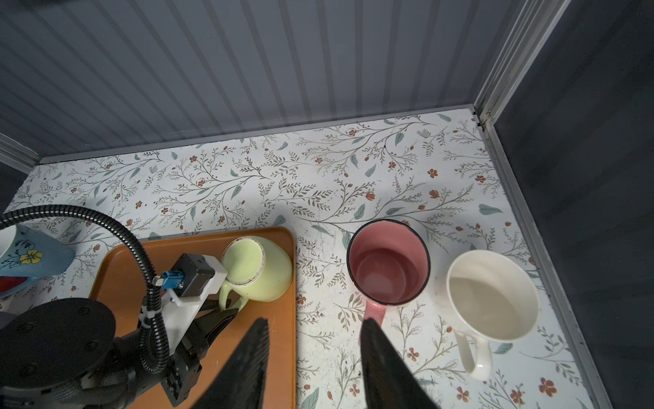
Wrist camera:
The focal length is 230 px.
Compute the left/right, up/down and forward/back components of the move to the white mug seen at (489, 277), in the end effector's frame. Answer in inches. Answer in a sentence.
The gripper should go 8.2 in right, 4.5 in down and 5.9 in forward.
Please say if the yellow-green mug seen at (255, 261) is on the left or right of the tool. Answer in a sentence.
Relative to the gripper, the yellow-green mug seen at (255, 261) is on the left.
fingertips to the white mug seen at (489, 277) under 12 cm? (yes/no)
No
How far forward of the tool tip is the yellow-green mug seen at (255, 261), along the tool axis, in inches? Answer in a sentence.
Along the tool axis, the yellow-green mug seen at (255, 261) sits beyond the tool tip by 6.3 in.
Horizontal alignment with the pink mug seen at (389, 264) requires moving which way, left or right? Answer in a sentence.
To center on the pink mug seen at (389, 264), the arm must translate right.
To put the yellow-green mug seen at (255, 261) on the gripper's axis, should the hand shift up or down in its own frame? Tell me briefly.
Move the gripper down.
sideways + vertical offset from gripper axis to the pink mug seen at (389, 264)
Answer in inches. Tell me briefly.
It's 4.2 in right and 5.8 in down.
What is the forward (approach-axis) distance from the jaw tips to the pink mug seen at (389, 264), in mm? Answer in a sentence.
The fingertips would come level with the pink mug seen at (389, 264) after a forward move of 207 mm.
